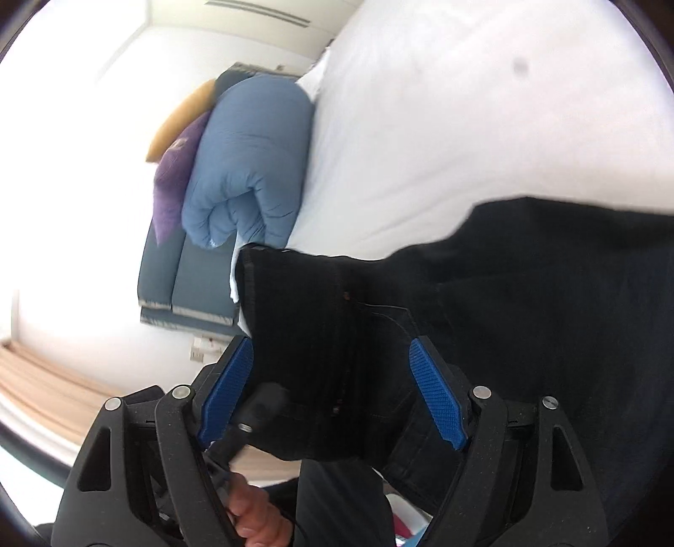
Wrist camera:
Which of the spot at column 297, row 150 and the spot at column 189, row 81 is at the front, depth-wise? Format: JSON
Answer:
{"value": "spot at column 297, row 150"}
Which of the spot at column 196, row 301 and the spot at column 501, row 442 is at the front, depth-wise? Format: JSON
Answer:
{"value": "spot at column 501, row 442"}
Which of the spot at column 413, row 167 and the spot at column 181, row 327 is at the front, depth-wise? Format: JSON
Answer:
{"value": "spot at column 413, row 167"}
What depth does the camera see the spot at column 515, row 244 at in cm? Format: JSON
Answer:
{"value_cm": 15.6}
